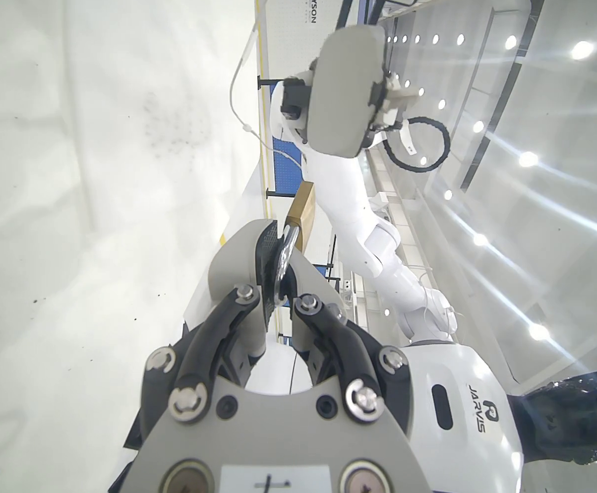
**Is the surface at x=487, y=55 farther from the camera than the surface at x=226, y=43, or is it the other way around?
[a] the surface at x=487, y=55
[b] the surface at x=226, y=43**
a

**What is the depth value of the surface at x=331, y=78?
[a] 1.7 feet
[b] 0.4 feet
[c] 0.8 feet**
b

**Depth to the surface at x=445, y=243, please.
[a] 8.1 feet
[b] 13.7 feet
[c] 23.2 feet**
c

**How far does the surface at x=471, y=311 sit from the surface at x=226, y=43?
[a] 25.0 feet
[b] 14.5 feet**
a

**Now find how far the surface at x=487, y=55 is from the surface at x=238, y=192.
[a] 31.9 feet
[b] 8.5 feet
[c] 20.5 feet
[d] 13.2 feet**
a

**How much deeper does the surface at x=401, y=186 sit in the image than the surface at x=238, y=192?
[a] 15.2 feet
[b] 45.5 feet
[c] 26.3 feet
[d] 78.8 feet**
c

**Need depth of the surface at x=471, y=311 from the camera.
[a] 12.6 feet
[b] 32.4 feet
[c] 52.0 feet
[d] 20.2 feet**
d

